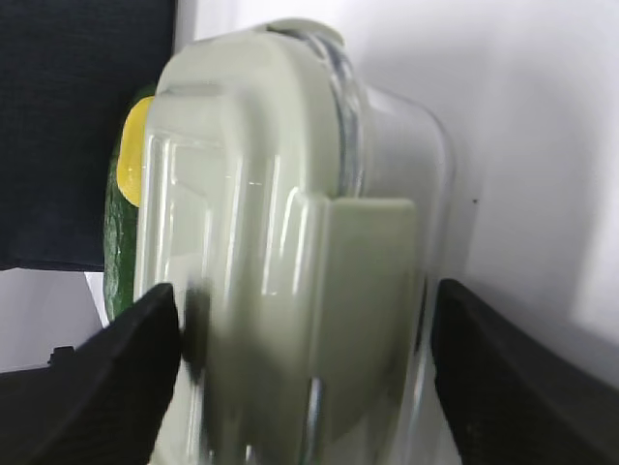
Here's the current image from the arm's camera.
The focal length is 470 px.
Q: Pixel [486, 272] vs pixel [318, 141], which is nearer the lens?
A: Pixel [318, 141]
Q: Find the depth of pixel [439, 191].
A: 129 mm
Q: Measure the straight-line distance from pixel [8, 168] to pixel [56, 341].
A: 868 mm
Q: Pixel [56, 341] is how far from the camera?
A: 1031 mm
